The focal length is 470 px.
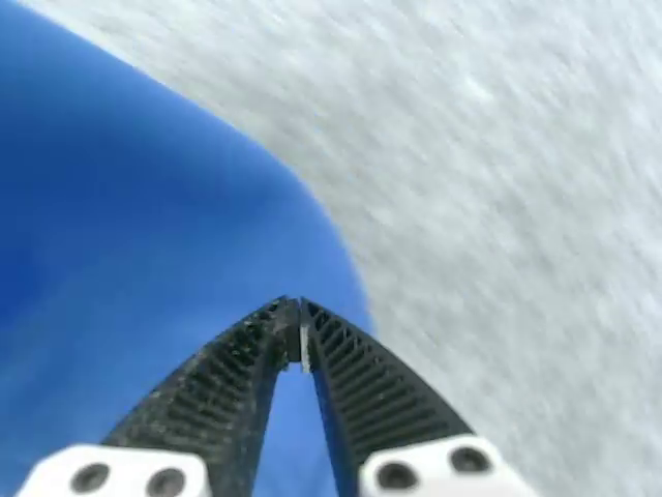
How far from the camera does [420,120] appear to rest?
0.20m

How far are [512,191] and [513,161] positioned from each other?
1.3cm

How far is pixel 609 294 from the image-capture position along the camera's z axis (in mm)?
217

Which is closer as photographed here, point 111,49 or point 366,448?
point 366,448

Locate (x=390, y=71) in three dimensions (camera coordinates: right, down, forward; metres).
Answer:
(0.028, -0.073, 0.202)

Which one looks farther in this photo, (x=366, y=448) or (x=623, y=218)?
(x=623, y=218)

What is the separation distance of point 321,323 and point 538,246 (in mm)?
131

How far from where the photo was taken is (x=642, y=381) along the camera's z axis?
22.0 cm

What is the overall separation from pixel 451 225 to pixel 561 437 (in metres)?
0.11

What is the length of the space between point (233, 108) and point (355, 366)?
0.13m

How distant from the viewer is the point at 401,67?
20.3 cm

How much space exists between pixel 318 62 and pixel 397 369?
5.60 inches

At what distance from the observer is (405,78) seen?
203 mm

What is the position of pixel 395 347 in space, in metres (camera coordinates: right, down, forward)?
(0.031, 0.046, 0.205)

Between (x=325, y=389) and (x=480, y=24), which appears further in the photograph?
(x=480, y=24)

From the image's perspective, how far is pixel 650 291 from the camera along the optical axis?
0.22 metres

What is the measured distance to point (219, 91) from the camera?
0.19 meters

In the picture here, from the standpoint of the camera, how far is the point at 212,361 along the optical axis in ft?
0.34

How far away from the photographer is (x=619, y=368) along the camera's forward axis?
0.22 meters

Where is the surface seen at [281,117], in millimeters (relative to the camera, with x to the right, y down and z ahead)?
(-18, -52, 197)
